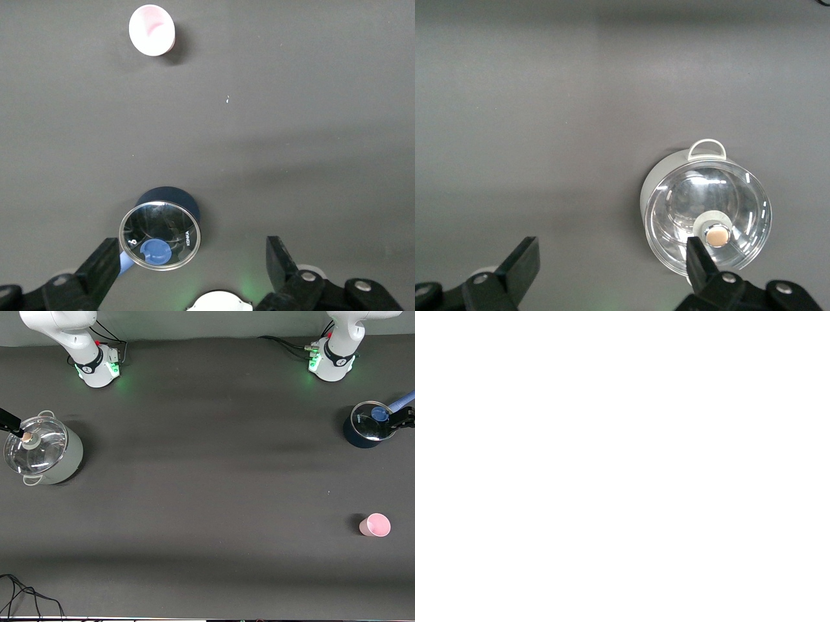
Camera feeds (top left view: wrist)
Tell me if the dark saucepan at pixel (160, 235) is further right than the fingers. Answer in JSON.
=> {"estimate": false}
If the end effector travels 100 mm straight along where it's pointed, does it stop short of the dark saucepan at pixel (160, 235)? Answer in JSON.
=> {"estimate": true}
